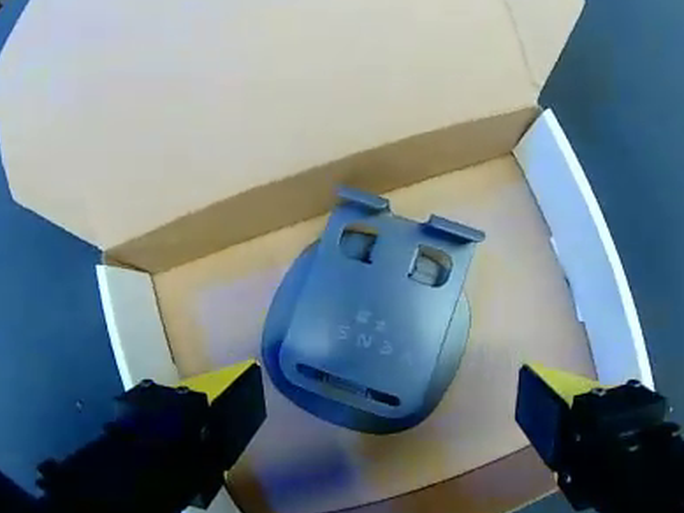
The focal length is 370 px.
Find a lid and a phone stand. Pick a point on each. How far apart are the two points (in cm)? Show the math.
Lid: at (266, 16), depth ≈ 10.4 cm
Phone stand: at (368, 322), depth ≈ 13.0 cm
Difference across the image ≈ 11.0 cm
Depth difference = 13.0 − 10.4 = 2.6 cm
Distance = √(difference across the image² + depth difference²) = √(11.0² + 2.6²) = 11.3 cm
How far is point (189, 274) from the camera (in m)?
0.152
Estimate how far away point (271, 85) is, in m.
0.111
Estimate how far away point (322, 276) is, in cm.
13.3
